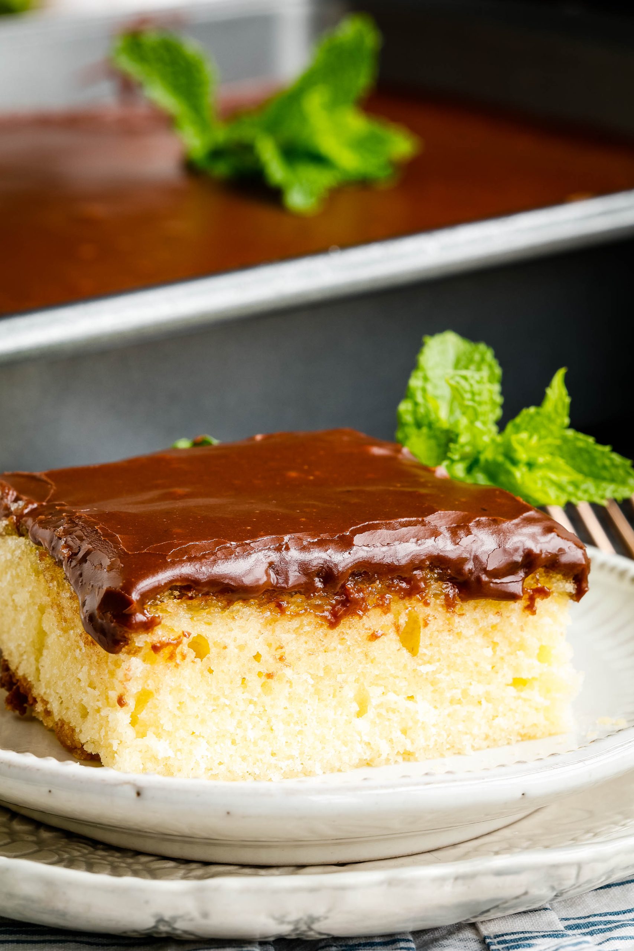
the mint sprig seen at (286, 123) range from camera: 396 mm
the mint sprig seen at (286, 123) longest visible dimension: 68 mm
